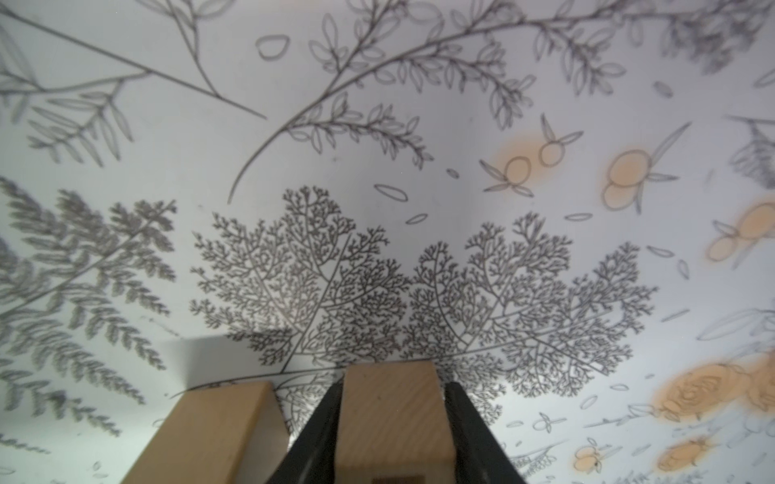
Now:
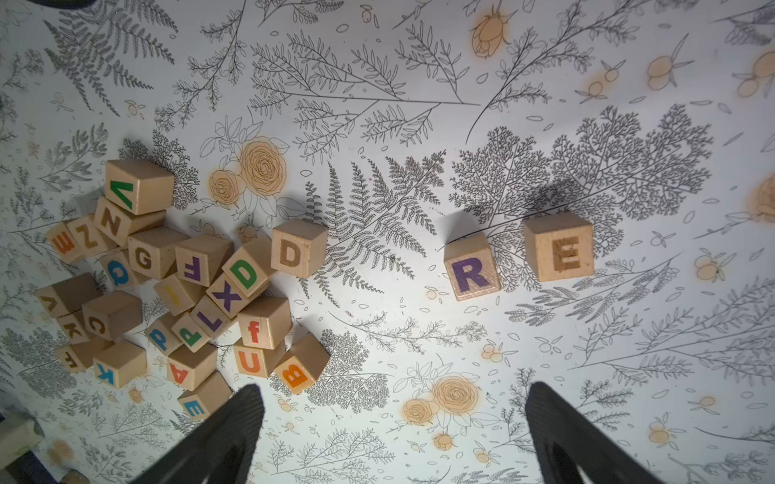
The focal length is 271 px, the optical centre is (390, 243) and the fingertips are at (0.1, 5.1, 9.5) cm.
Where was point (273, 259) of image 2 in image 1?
out of view
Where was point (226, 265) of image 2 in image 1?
out of view
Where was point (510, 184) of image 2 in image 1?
[328, 308]
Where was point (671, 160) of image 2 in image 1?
[593, 326]
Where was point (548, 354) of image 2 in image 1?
out of view
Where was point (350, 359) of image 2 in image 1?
out of view
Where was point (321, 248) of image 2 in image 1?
out of view
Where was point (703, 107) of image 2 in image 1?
[660, 260]
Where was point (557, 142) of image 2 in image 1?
[429, 253]
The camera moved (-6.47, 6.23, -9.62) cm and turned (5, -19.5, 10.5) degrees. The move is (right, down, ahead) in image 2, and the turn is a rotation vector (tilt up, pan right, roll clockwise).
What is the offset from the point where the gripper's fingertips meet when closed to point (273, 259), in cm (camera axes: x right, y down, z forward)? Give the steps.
In image 1: out of view, so can't triangulate
Depth by eye ~ 19.7 cm
Right of the camera = (x - centre x) * depth / focal length = (273 - 390) * 19.7 / 271 = -8.5 cm
Down from the camera = (y - centre y) * depth / focal length = (259 - 243) * 19.7 / 271 = 1.2 cm
Offset = (right, down, depth) - fingertips = (-8.5, 1.2, 19.7) - (0.1, 5.1, 9.5) = (-8.6, -3.9, 10.2) cm
Between the fingers? no
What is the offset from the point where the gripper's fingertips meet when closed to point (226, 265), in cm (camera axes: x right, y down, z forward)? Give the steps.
In image 1: out of view, so can't triangulate
Depth by eye ~ 20.7 cm
Right of the camera ~ -12.6 cm
Down from the camera ~ 1.5 cm
Offset = (right, down, depth) - fingertips = (-12.6, 1.5, 20.7) - (0.1, 5.1, 9.5) = (-12.7, -3.6, 11.2) cm
Between the fingers? no
